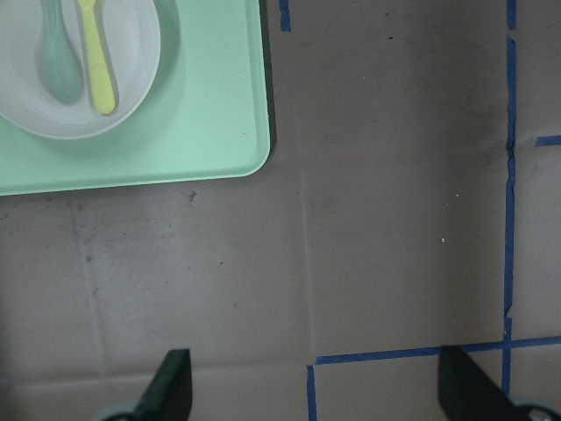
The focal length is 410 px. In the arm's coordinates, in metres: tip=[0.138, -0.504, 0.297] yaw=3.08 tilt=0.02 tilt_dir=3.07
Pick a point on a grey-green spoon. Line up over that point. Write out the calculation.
Grey-green spoon: pixel (61, 76)
Where the gripper would land: (290, 235)
Error right in the picture ≈ -0.233 m
Error up in the picture ≈ 0.175 m
Picture right, in the arm's axes = (cos(yaw), sin(yaw)) = (cos(3.08), sin(3.08)) = (-0.998, 0.062)
Picture up, in the arm's axes = (-sin(yaw), cos(yaw)) = (-0.062, -0.998)
Move = error right × picture right + error up × picture up = -0.233 × (-0.998, 0.062) + 0.175 × (-0.062, -0.998) = (0.222, -0.189) m
New position = tip + move = (0.138, -0.504) + (0.222, -0.189) = (0.360, -0.693) m
Distance to move = √(0.222² + (-0.189)²) = 0.292 m
Lined up before the move (within 0.02 m)? 0.292 ≥ 0.02, so no
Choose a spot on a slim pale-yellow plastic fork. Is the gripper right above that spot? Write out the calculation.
Slim pale-yellow plastic fork: pixel (102, 88)
Where the gripper would land: (290, 235)
Error right in the picture ≈ -0.190 m
Error up in the picture ≈ 0.162 m
Picture right, in the arm's axes = (cos(yaw), sin(yaw)) = (cos(3.08), sin(3.08)) = (-0.998, 0.062)
Picture up, in the arm's axes = (-sin(yaw), cos(yaw)) = (-0.062, -0.998)
Move = error right × picture right + error up × picture up = -0.190 × (-0.998, 0.062) + 0.162 × (-0.062, -0.998) = (0.180, -0.173) m
New position = tip + move = (0.138, -0.504) + (0.180, -0.173) = (0.318, -0.677) m
Distance to move = √(0.180² + (-0.173)²) = 0.250 m
Lined up (within 0.02 m)? 0.250 ≥ 0.02, so no
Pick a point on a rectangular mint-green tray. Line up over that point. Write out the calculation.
Rectangular mint-green tray: pixel (199, 127)
Where the gripper would land: (290, 235)
Error right in the picture ≈ -0.095 m
Error up in the picture ≈ 0.120 m
Picture right, in the arm's axes = (cos(yaw), sin(yaw)) = (cos(3.08), sin(3.08)) = (-0.998, 0.062)
Picture up, in the arm's axes = (-sin(yaw), cos(yaw)) = (-0.062, -0.998)
Move = error right × picture right + error up × picture up = -0.095 × (-0.998, 0.062) + 0.120 × (-0.062, -0.998) = (0.087, -0.126) m
New position = tip + move = (0.138, -0.504) + (0.087, -0.126) = (0.225, -0.630) m
Distance to move = √(0.087² + (-0.126)²) = 0.153 m
Lined up before the move (within 0.02 m)? 0.153 ≥ 0.02, so no
